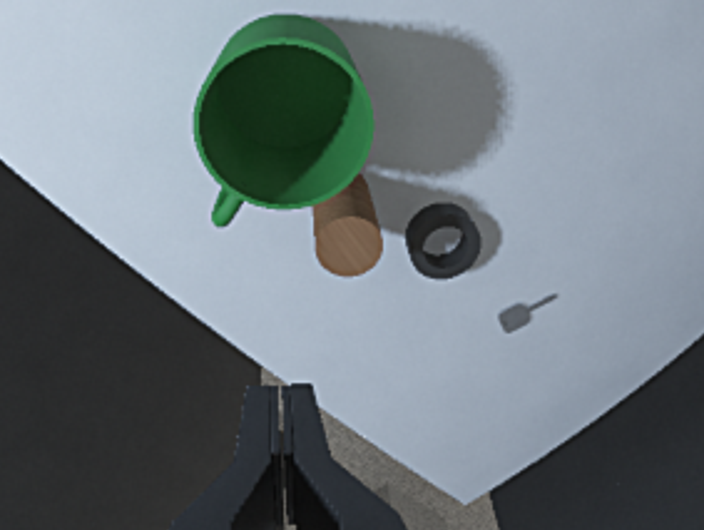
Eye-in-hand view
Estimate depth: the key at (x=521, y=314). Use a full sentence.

The key at (x=521, y=314) appears at a camera distance of 0.474 m.

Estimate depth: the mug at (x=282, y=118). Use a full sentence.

The mug at (x=282, y=118) appears at a camera distance of 0.376 m.

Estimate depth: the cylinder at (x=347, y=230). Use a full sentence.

The cylinder at (x=347, y=230) appears at a camera distance of 0.341 m.

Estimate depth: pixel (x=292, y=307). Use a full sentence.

Pixel (x=292, y=307) appears at a camera distance of 0.455 m.

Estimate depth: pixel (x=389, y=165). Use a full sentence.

Pixel (x=389, y=165) appears at a camera distance of 0.403 m.

